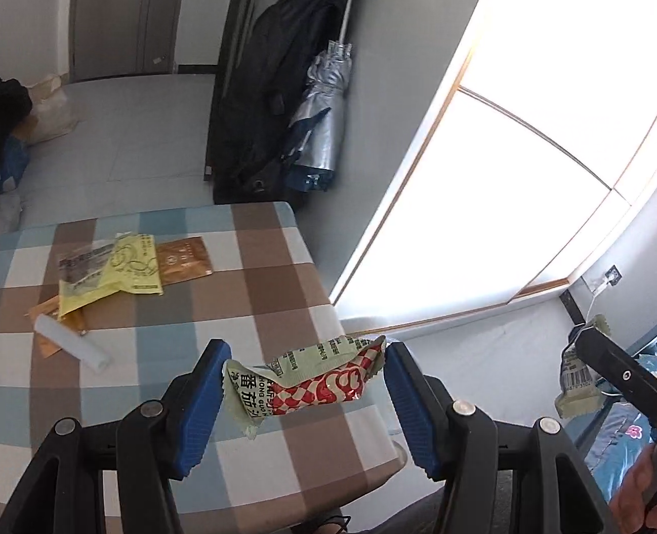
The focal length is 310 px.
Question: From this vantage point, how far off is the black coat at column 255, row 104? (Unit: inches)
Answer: It's 15.6 in away.

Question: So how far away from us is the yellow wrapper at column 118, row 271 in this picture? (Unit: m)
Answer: Somewhere near 0.273 m.

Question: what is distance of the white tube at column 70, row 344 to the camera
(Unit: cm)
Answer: I'd estimate 22.0 cm.

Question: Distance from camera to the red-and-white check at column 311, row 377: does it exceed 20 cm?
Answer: no

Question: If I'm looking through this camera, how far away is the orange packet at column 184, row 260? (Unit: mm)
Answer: That's 336 mm.

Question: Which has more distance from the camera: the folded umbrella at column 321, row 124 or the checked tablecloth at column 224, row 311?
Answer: The more distant is the folded umbrella.

